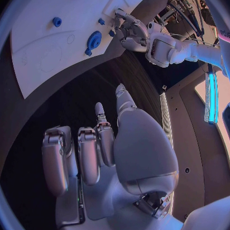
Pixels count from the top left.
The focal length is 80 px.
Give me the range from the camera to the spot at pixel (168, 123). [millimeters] About 1537 mm.
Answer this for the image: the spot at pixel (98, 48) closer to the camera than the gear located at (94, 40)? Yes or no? no
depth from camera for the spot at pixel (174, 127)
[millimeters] That's 1330 mm.
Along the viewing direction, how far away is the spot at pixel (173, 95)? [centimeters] The depth is 185.4 cm.
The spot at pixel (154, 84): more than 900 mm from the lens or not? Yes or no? yes
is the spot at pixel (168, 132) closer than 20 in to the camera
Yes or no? no
